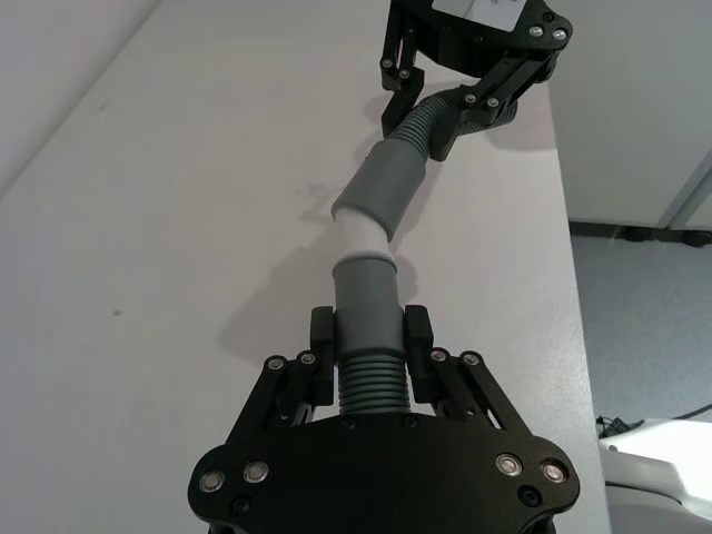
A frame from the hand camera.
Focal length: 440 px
(1) Give the depth of the tapered cuff at pixel (365,290) relative to the camera.
Solution: I'd say 16.1 centimeters.
(2) Say whether the spot at (574,406) is located less than 40 centimeters from the camera that shot this. (yes/no)
Solution: Yes.
(3) The tapered cuff at pixel (365,290) is how far from the spot at (453,373)?
Solution: Straight line: 4.3 centimeters.
(4) I'd like to know which is nearer the camera: the spot at (171,161) or the spot at (476,375).
Solution: The spot at (476,375) is closest.
(5) What's the distance to the spot at (453,373) from the camera position?
Solution: 13.8 centimeters, roughly.
(6) Estimate depth: the spot at (96,290).
Solution: It's roughly 33.9 centimeters from the lens.
